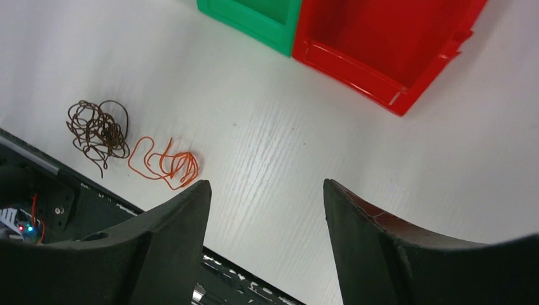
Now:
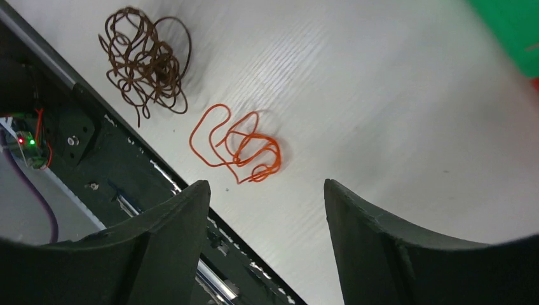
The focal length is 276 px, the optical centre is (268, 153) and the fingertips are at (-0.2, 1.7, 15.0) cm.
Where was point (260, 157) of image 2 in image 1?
[184, 168]
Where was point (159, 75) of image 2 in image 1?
[109, 137]
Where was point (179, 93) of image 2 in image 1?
[124, 145]
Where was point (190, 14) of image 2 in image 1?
[123, 97]
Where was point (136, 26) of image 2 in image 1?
[91, 113]
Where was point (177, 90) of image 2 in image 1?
[122, 144]
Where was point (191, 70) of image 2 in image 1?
[130, 130]
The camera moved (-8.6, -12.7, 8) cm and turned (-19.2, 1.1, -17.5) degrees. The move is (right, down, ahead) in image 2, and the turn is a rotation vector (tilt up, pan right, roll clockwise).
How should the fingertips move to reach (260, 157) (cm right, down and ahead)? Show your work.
Same point in image 1: (184, 168)
Lens distortion: small
With the camera's turn undone = (184, 168) rotated by (19.2, -1.1, 17.5) degrees = (187, 45)
Disparity in y = 45 − 157 = -112 px
Pixels from centre = 45 − 153 = -108 px
Depth = (focal length × move down − pixels from centre × move ahead) / disparity = (276 × (-12.7) − (-108) × 8) / (-112) = (-3505.2 − (-864)) / (-112) = -2641.2 / (-112) = 23.6 cm
Right of the camera = (x − centre x) × depth / focal length = (260 − 268) × 23.6 / 276 = -0.7 cm
Down from the camera = (y − centre y) × depth / focal length = (157 − 153) × 23.6 / 276 = 0.3 cm
From the fingertips = (right, down, depth) − fingertips = (-0.7, 0.3, 23.6) − (-0.2, 1.7, 15.0) = (-0.5, -1.4, 8.6) cm
Would the fingertips close on that exact spot? no
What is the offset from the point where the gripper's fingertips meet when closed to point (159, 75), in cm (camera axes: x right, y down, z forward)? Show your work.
Same point in image 1: (109, 137)
Lens distortion: small
With the camera's turn undone = (109, 137) rotated by (19.2, -1.1, 17.5) degrees = (112, -17)
Disparity in y = -17 − 75 = -92 px
Pixels from centre = -17 − 153 = -170 px
Depth = (focal length × move down − pixels from centre × move ahead) / disparity = (276 × (-12.7) − (-170) × 8) / (-92) = (-3505.2 − (-1360)) / (-92) = -2145.2 / (-92) = 23.3 cm
Right of the camera = (x − centre x) × depth / focal length = (159 − 268) × 23.3 / 276 = -9.2 cm
Down from the camera = (y − centre y) × depth / focal length = (75 − 153) × 23.3 / 276 = -6.6 cm
From the fingertips = (right, down, depth) − fingertips = (-9.2, -6.6, 23.3) − (-0.2, 1.7, 15.0) = (-9.0, -8.3, 8.3) cm
Would the fingertips close on that exact spot? no
